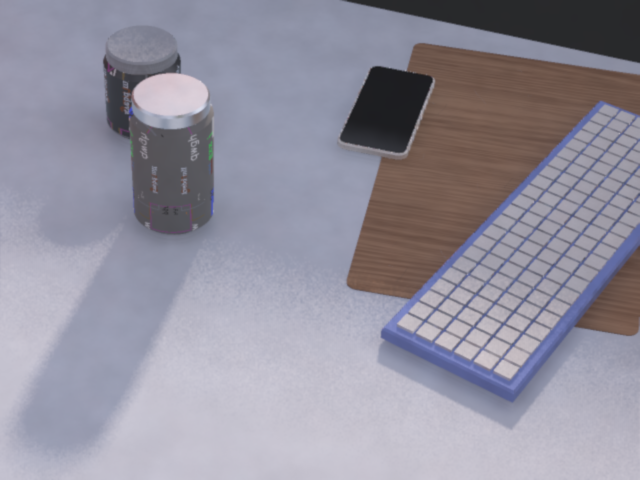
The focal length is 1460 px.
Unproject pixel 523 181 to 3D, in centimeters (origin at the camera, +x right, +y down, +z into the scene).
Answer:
(19.9, -5.7, 142.5)

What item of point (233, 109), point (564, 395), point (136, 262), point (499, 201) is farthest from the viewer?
point (233, 109)

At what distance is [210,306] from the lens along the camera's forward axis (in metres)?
1.290

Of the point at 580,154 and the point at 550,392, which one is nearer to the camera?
the point at 550,392

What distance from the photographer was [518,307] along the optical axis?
1284 millimetres

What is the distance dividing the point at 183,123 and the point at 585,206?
0.397 metres

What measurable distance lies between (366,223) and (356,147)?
4.41 inches

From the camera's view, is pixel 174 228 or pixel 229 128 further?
pixel 229 128

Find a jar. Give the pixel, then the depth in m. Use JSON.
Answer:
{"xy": [172, 153], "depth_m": 1.294}

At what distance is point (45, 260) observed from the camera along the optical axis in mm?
1327

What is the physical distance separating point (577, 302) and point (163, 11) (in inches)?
24.97

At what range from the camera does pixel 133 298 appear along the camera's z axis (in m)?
1.293

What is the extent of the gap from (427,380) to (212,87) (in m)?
0.472

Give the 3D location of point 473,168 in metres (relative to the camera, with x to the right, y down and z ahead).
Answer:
(0.154, -0.072, 1.459)

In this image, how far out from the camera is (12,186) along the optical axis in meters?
1.407

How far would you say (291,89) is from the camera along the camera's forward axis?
5.097ft

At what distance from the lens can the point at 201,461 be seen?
1.152 meters

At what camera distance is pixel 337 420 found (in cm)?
119.2
